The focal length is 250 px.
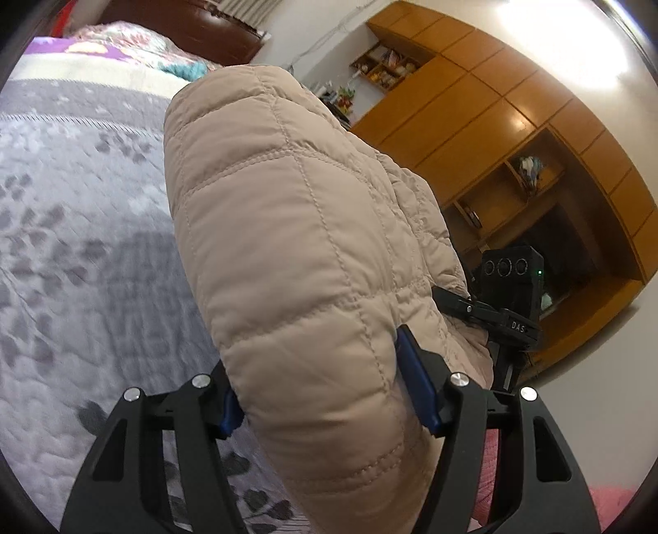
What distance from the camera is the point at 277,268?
0.238ft

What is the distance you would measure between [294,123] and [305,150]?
18mm

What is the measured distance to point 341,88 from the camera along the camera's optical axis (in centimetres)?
263.2

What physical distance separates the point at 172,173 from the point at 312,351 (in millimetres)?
95

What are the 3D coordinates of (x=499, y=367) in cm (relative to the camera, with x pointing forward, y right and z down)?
(19.0, 16.1, 9.3)

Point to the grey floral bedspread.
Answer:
(73,230)

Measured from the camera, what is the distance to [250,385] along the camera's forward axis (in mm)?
67

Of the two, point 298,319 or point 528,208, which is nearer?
point 298,319

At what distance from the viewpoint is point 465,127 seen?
1.413 meters

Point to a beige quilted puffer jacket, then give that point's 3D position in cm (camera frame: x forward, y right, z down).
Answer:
(296, 255), at (7.5, -1.0, -0.4)

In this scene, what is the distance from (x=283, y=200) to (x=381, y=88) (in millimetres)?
3079

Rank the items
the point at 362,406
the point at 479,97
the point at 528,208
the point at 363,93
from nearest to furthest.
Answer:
the point at 362,406
the point at 479,97
the point at 528,208
the point at 363,93

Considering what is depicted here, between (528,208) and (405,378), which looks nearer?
(405,378)

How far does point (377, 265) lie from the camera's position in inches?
3.54

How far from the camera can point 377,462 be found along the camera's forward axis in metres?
0.067

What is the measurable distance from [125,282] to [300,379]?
170 millimetres

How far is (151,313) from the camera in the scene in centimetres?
15.2

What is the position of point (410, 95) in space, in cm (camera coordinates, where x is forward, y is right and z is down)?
(164.1, 64.9, -143.5)

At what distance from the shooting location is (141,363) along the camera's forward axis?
12.6cm
